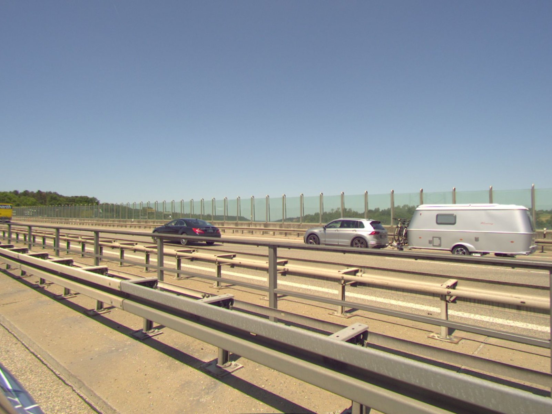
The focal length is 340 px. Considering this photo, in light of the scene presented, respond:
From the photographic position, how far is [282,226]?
1201 inches

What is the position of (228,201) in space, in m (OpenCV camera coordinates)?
(-4.92, -0.53, 35.92)

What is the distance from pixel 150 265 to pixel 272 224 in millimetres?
22002

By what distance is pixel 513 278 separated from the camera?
30.2ft

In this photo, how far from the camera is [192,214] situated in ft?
130

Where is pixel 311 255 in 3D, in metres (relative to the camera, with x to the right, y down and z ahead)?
(1.53, 2.01, 14.68)

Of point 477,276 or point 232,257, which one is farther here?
point 477,276

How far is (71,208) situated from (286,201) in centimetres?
5383

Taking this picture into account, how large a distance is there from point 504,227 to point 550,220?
1.32 m

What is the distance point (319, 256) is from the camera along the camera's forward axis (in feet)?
47.0

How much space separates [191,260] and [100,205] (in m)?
56.8

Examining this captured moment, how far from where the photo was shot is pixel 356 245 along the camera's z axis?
16427 mm

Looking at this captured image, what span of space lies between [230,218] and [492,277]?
2771 centimetres

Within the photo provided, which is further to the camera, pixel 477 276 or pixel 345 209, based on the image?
pixel 345 209

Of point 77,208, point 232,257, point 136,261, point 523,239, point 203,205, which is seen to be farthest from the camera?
point 77,208

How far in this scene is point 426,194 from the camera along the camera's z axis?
2254 cm

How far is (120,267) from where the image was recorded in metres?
8.82

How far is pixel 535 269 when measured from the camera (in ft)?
37.7

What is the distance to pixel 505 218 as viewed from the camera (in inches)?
494

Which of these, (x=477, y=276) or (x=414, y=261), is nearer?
(x=477, y=276)

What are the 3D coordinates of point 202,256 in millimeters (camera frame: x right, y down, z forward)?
(-1424, 930, 6645)

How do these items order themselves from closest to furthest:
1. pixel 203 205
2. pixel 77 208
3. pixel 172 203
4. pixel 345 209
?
1. pixel 345 209
2. pixel 203 205
3. pixel 172 203
4. pixel 77 208

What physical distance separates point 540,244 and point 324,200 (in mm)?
16928
